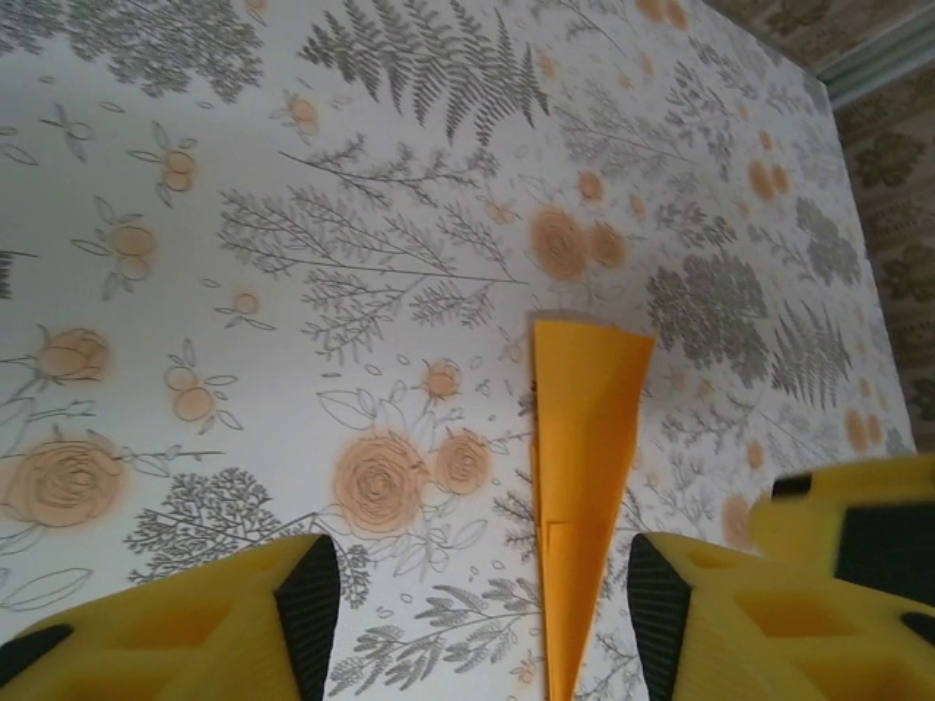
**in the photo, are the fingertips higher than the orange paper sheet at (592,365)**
no

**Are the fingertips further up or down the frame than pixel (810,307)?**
down

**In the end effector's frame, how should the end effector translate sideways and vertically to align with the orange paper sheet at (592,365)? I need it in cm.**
6.2 right and 6.9 down

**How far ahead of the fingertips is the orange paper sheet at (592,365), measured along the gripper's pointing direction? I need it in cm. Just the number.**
20.3

